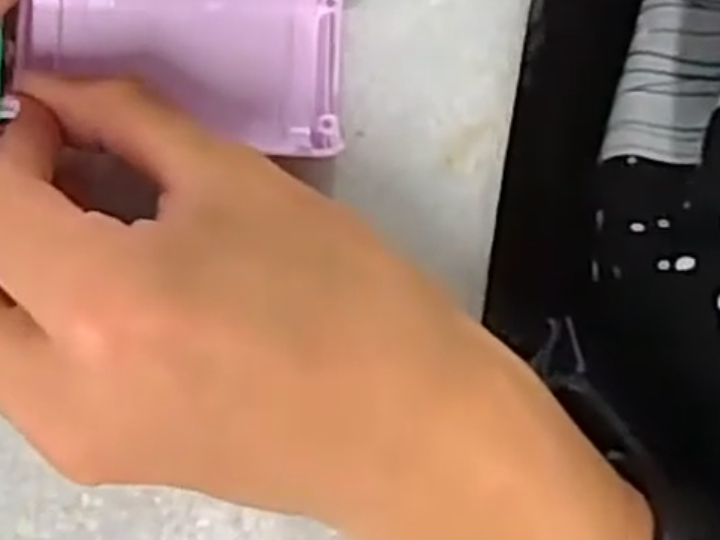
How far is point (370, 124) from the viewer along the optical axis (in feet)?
0.846

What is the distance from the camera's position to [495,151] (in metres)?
0.263

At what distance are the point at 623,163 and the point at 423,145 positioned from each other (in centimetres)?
8.6

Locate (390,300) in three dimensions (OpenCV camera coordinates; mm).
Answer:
(5, 5, 214)

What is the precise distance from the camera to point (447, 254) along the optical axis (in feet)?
0.848

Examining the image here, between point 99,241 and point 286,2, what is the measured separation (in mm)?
88

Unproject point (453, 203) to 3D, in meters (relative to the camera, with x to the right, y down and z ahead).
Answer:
(0.022, -0.016, 0.260)

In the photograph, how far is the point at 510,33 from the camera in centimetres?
26.5

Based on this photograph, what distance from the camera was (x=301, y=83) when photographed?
25.1 centimetres

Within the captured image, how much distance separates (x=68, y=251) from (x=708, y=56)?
0.724ft

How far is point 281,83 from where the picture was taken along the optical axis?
25.1cm

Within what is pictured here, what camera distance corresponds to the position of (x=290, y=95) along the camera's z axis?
0.827 feet

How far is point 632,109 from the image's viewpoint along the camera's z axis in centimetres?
32.8

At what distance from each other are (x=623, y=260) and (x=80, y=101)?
0.155m

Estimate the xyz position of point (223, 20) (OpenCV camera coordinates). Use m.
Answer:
(-0.032, -0.058, 0.245)

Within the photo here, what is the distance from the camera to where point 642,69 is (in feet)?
1.098

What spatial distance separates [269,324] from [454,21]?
0.104 metres
